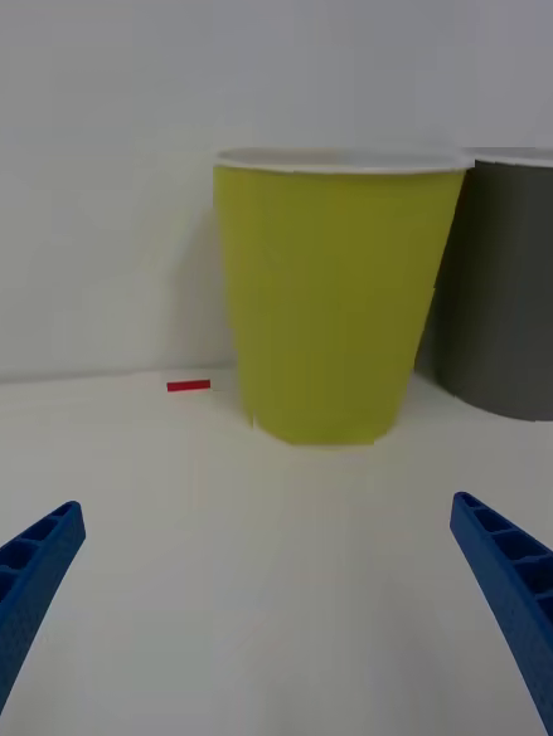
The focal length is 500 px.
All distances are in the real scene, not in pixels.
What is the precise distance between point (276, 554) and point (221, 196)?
0.257 meters

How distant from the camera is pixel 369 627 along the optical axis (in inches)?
11.15

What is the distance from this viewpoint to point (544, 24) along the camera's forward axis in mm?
488

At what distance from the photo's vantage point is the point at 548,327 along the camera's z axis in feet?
1.403

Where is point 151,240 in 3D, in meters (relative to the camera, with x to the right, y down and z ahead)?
(-0.124, -0.127, 0.492)

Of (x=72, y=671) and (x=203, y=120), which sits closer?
(x=72, y=671)

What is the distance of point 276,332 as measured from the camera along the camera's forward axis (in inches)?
15.39

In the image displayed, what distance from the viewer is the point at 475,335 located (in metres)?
0.466

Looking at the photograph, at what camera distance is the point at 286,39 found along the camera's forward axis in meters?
0.445

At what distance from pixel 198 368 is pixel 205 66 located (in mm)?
299

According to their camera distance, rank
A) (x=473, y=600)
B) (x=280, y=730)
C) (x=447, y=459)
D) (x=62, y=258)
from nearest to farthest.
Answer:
1. (x=280, y=730)
2. (x=473, y=600)
3. (x=447, y=459)
4. (x=62, y=258)

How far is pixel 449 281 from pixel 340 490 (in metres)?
0.237

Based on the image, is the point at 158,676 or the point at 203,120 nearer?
the point at 158,676

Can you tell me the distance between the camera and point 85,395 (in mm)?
509

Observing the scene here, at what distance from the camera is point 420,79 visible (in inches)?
19.06

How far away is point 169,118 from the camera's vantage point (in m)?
0.448

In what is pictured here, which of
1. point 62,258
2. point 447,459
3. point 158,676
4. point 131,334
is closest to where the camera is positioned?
point 158,676

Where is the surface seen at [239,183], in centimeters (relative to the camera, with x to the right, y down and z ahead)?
(-2.5, -12.6, 33.7)

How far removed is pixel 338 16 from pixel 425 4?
8.6 centimetres

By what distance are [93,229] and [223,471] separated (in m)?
0.266

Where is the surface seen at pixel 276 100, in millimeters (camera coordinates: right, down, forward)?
(0, -251, 462)

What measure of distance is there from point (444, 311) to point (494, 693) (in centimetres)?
34.4

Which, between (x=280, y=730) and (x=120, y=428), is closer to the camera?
(x=280, y=730)
